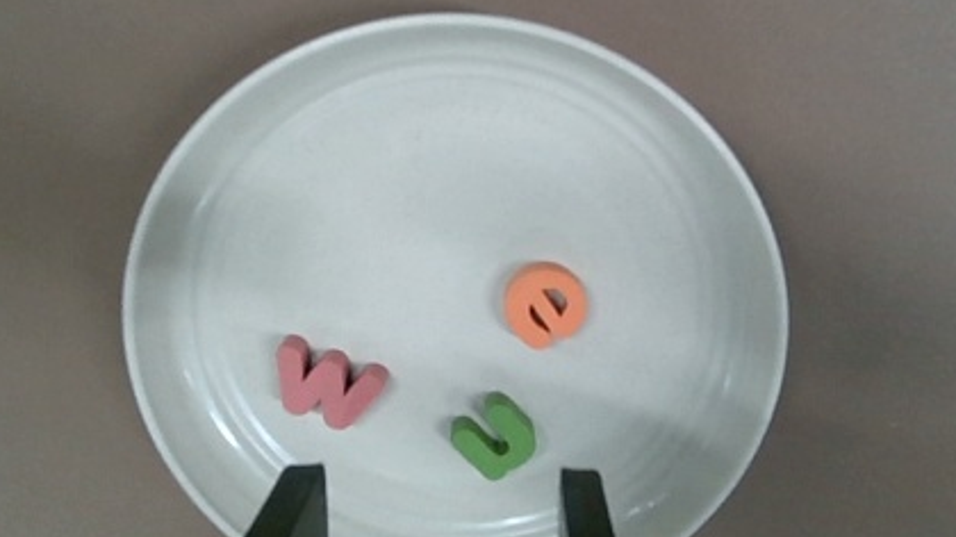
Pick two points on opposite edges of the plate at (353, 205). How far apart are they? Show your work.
True size ≈ 19.7 cm
Edges: (159, 452), (744, 177)
Size in pixels = √((744 - 159)² + (452 - 177)²) = 646 px
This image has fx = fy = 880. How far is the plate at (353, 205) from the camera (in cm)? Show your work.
Depth = focal length · true size / size in pixels = 880 · 19.7 / 646 = 26.8 cm
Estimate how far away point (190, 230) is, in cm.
26.5
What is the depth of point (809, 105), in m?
0.27
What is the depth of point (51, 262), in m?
0.29
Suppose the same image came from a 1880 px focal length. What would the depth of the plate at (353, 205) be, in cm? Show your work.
Depth = focal length · true size / size in pixels = 1880 · 19.7 / 646 = 57.3 cm
